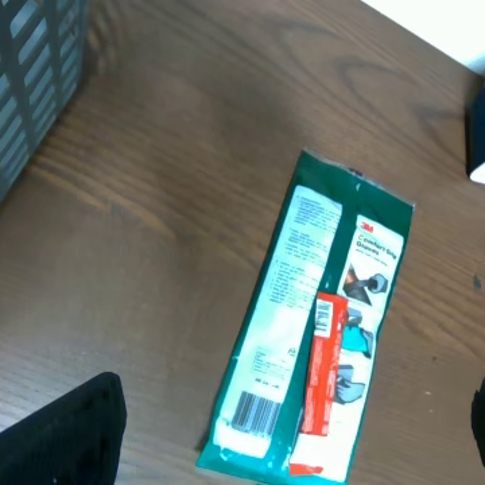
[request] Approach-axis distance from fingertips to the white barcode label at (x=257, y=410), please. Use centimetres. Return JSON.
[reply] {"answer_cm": 19.7}
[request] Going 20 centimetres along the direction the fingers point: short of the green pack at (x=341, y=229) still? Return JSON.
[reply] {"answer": true}
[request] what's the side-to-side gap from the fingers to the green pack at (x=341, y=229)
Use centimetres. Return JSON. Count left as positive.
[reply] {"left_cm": -4.4}
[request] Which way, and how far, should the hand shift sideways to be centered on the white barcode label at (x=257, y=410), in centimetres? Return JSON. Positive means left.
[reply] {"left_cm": 3.2}
